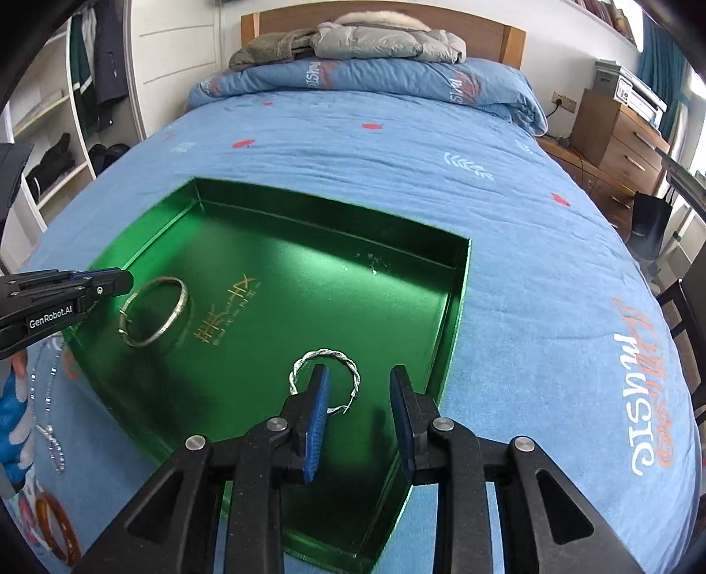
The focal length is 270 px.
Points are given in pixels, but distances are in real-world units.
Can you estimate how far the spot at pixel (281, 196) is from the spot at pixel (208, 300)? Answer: 11 centimeters
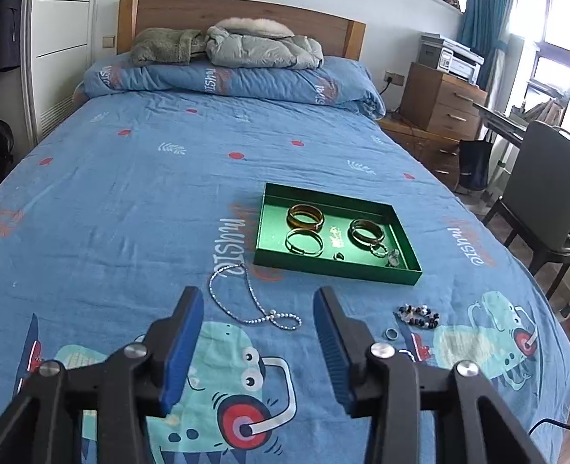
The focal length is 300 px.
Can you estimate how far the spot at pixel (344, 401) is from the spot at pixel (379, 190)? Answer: 80 centimeters
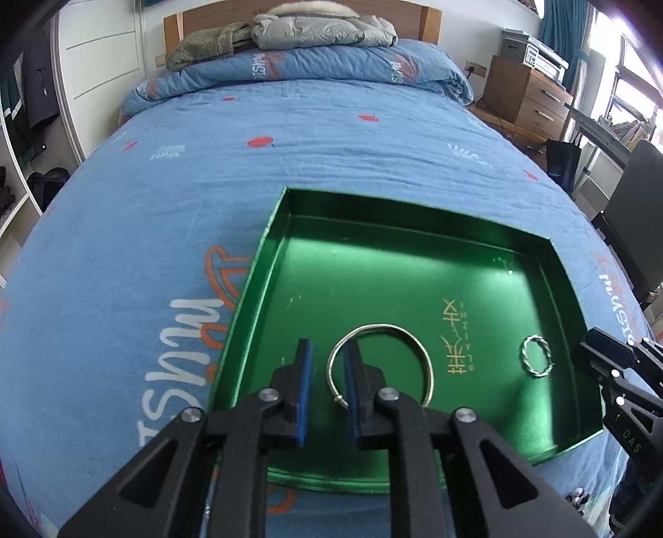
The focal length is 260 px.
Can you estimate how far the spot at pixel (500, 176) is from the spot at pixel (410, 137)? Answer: 19 centimeters
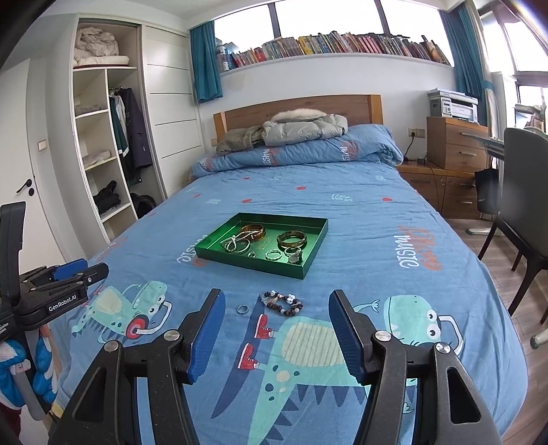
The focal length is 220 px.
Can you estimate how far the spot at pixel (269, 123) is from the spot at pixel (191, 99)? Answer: 107 centimeters
